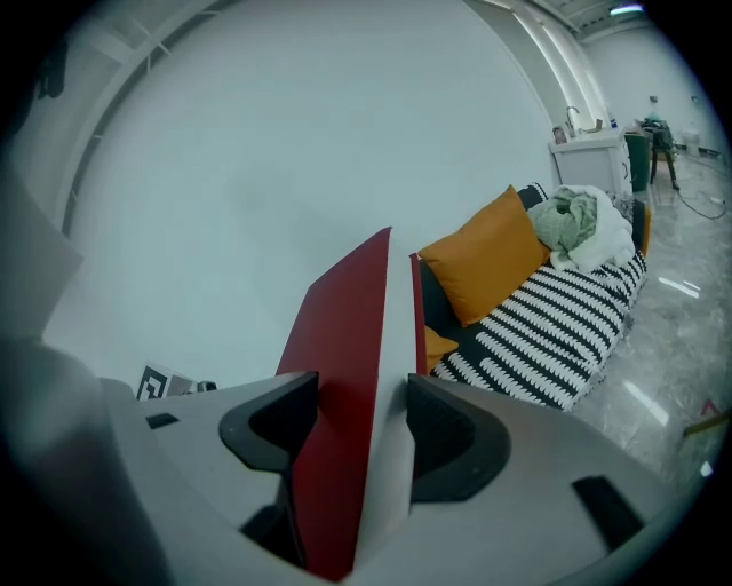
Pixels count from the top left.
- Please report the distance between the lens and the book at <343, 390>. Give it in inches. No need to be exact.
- 3 inches
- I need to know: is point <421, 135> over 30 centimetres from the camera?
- yes
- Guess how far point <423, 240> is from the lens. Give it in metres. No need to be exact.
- 0.73 metres
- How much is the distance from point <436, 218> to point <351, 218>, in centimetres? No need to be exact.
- 37 centimetres
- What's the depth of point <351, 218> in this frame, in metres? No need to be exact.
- 0.65 metres
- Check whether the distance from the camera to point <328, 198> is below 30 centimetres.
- no
